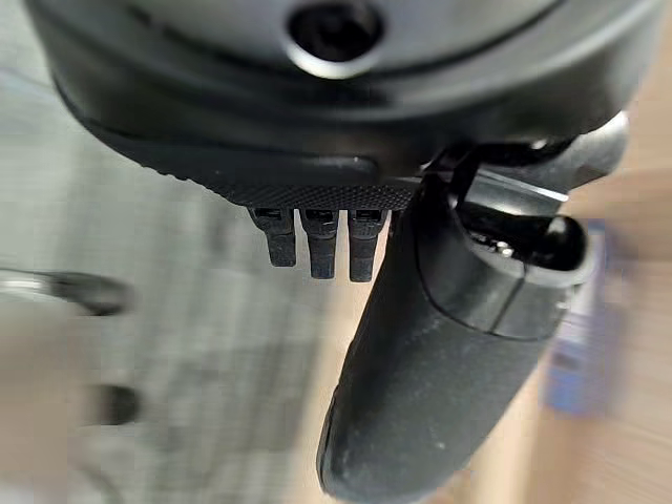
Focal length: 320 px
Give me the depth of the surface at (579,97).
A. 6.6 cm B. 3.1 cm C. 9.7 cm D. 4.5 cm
D
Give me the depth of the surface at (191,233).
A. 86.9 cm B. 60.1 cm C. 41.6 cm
B
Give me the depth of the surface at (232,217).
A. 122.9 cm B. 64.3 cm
B
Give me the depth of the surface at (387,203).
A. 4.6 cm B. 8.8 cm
B
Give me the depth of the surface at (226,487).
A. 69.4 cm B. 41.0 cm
A
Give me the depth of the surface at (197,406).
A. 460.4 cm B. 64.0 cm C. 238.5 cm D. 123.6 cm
B
